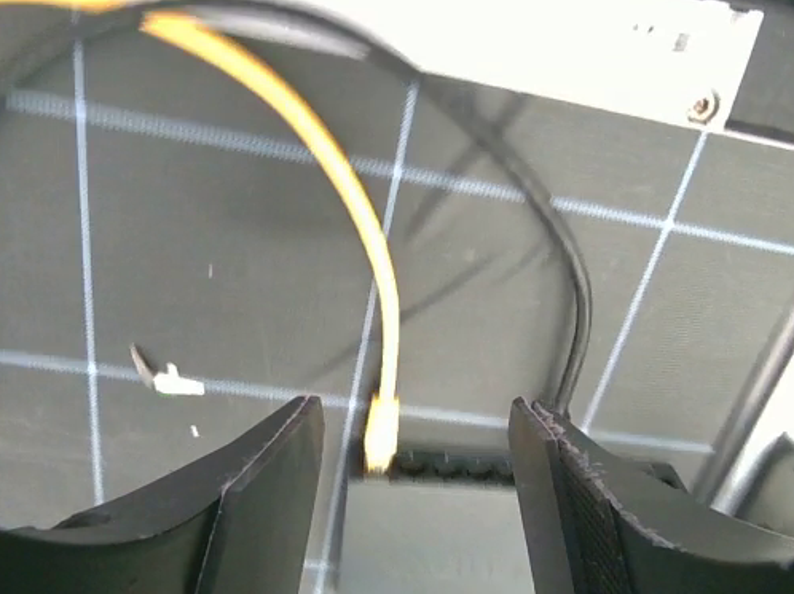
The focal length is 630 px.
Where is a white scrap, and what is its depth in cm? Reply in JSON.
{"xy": [172, 381], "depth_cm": 26.3}
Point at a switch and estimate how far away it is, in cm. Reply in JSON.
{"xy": [434, 558], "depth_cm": 29.2}
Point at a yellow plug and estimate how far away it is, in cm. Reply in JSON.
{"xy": [380, 435], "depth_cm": 26.3}
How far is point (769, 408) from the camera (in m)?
0.297
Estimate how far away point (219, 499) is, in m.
0.085
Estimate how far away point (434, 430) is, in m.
0.287
